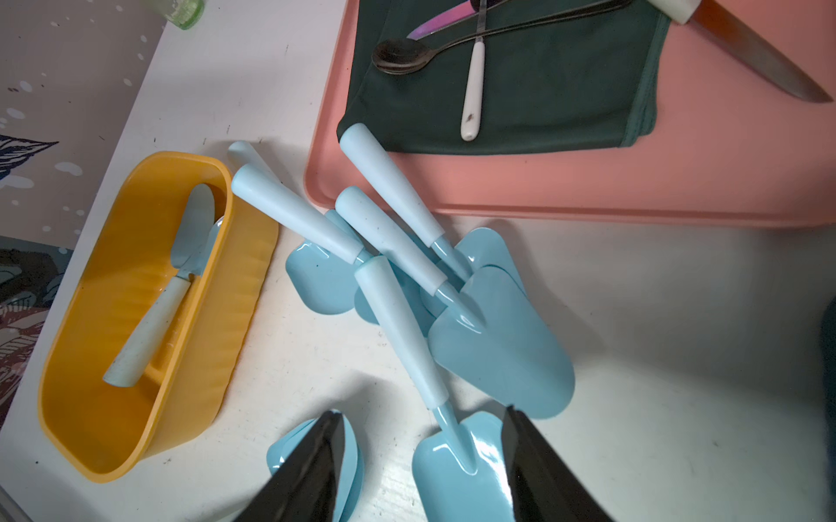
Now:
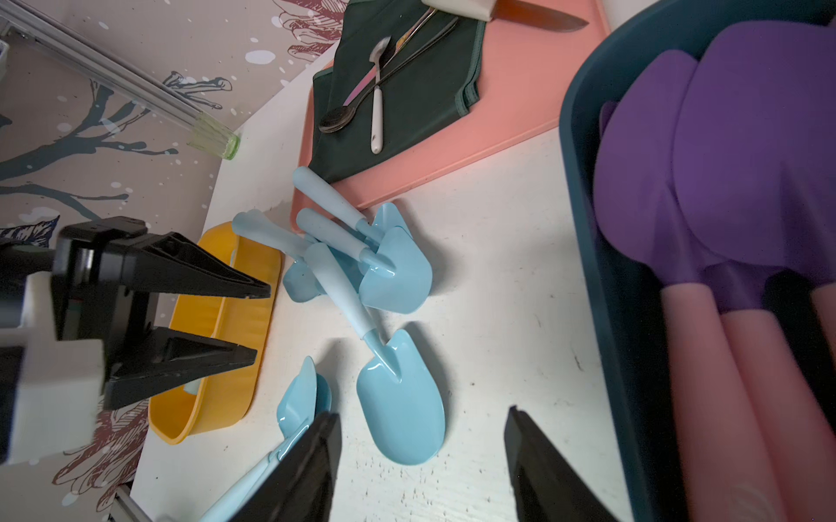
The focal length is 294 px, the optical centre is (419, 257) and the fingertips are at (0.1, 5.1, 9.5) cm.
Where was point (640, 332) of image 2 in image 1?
out of view
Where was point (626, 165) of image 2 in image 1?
out of view
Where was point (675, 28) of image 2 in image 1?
out of view
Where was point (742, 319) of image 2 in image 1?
out of view
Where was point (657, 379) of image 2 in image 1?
out of view
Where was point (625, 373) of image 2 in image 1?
out of view
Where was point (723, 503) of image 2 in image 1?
out of view
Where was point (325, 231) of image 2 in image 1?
[384, 236]
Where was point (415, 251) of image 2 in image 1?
[528, 317]
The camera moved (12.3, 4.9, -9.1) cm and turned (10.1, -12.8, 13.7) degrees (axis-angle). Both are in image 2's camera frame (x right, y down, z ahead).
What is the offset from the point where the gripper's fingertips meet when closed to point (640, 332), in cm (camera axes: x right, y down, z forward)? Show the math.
In image 1: out of view, so can't triangulate
Depth ≈ 14.6 cm
Right of the camera ≈ 11.0 cm
Down from the camera ≈ 3.5 cm
Offset = (right, down, depth) - fingertips = (11.0, 3.5, 14.6) - (0.1, 5.1, 9.5) = (10.9, -1.6, 5.1) cm
Would closing now pinch that exact spot? no
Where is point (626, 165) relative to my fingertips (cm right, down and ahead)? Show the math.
In image 1: out of view, so can't triangulate
Depth ≈ 15.1 cm
Right of the camera ≈ 10.7 cm
Down from the camera ≈ -4.4 cm
Offset = (right, down, depth) - fingertips = (10.7, -4.4, 15.1) - (0.1, 5.1, 9.5) = (10.6, -9.5, 5.6) cm
Would closing now pinch that exact spot? no
